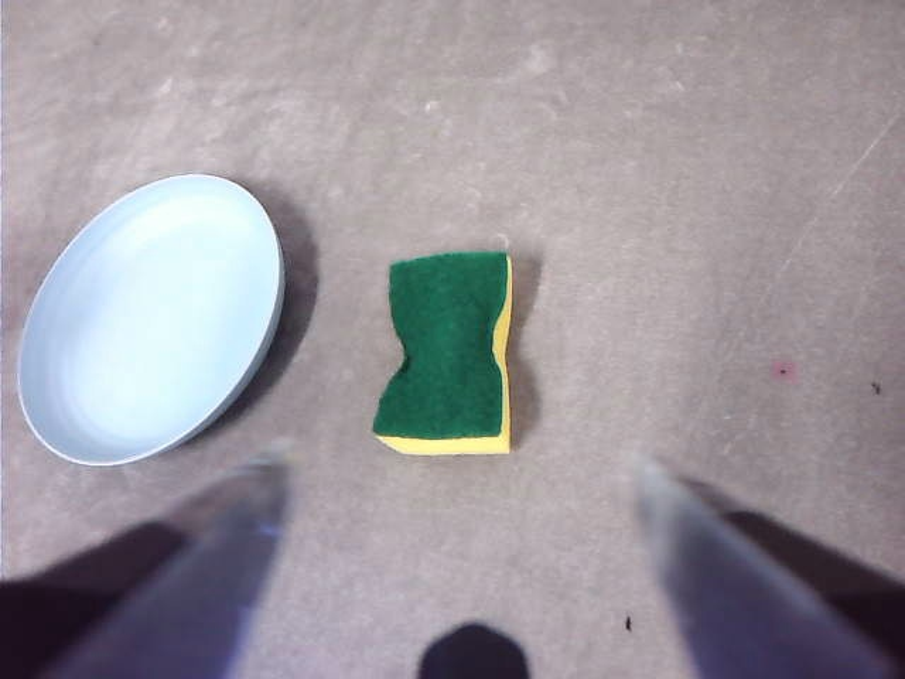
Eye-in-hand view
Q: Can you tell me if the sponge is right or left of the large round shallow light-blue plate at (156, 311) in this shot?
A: right
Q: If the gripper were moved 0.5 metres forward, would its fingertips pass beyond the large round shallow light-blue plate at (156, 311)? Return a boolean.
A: True
